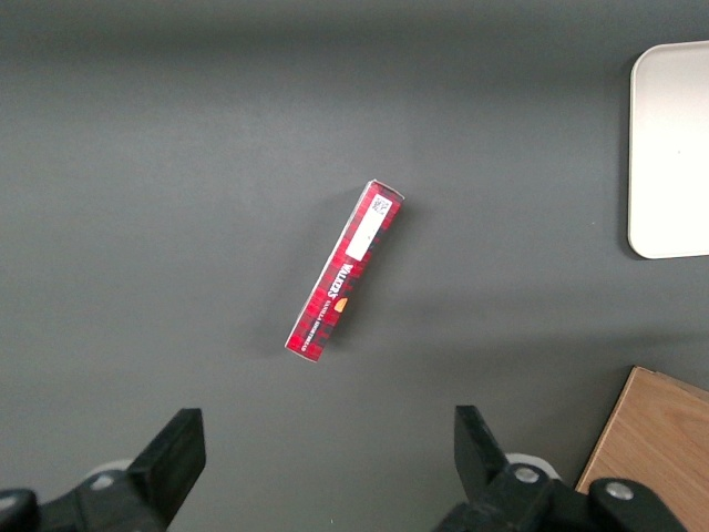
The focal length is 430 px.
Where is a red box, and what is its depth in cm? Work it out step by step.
Position in the image: (345, 273)
Opposite edges: (298, 354), (388, 187)
Span in the image = sqrt((388 - 298)^2 + (354 - 187)^2) = 190 px
Actual span: about 21.6 cm
Distance = focal length * actual span / span in the image = 430 * 21.6 / 190 = 48.9 cm
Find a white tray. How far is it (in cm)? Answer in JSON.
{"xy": [670, 155], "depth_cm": 54.1}
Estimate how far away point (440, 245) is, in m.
0.56
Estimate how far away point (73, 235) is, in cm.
55.0
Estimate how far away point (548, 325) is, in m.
0.57
